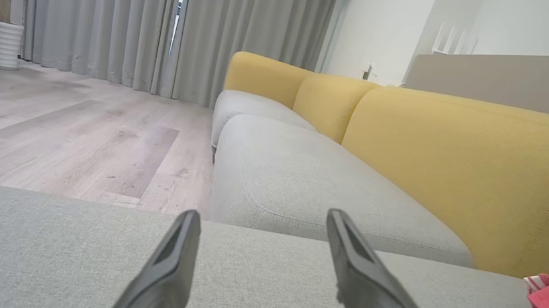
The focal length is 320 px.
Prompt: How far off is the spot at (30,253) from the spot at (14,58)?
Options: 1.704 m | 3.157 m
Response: 3.157 m

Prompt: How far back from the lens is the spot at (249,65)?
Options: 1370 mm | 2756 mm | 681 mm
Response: 2756 mm

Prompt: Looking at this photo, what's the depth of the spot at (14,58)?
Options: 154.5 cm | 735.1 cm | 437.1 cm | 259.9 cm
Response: 259.9 cm

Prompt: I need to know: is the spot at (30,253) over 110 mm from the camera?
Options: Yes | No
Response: Yes

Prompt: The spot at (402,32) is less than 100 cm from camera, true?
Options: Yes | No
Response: No

